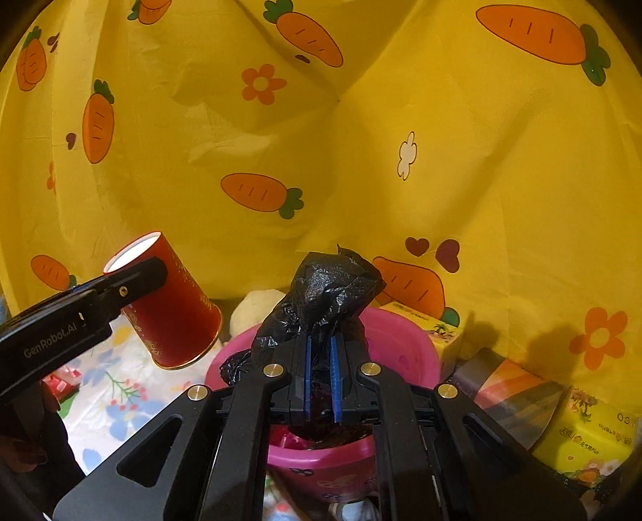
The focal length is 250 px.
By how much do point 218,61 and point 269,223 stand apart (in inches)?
14.09

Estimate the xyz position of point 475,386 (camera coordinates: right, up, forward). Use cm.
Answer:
(19.2, -15.3, 23.2)

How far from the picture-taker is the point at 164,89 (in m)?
0.35

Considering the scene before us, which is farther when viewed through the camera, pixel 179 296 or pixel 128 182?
pixel 128 182

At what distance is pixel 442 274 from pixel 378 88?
31.7cm

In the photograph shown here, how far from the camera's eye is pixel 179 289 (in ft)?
0.47

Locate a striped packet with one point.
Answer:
[514,393]

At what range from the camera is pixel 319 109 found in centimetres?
42.4

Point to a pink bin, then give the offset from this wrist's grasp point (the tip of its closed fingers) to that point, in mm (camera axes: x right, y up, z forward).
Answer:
(405, 345), offset (100, -60, 136)

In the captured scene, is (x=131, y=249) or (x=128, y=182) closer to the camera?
(x=131, y=249)

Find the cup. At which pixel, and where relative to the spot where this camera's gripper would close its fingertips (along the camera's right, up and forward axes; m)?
(173, 313), offset (-0.095, 0.004, 0.009)

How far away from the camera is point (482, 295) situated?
0.935ft

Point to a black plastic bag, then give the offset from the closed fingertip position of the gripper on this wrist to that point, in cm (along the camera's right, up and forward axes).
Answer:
(329, 293), offset (0.3, 2.3, -2.4)

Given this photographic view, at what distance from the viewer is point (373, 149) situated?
389 millimetres

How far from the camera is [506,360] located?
24.9cm

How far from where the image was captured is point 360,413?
0.06 meters

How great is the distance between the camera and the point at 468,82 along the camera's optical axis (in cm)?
19.3

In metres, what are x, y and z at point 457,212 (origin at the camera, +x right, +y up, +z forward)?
(0.179, 0.065, 0.281)

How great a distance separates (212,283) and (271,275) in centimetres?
13.3

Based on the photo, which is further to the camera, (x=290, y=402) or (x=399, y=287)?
(x=399, y=287)

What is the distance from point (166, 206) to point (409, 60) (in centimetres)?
47.9
